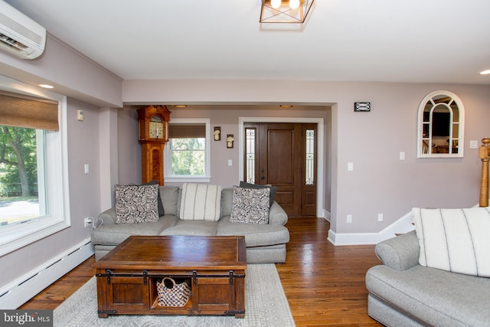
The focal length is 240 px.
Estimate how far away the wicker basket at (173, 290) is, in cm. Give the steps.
Opposite edges: (157, 292), (191, 292)
Physical size: about 27.4 cm
Size in pixels = 191 - 157 = 34 px
Depth = focal length * physical size / size in pixels = 240 * 27.4 / 34 = 193.4 cm
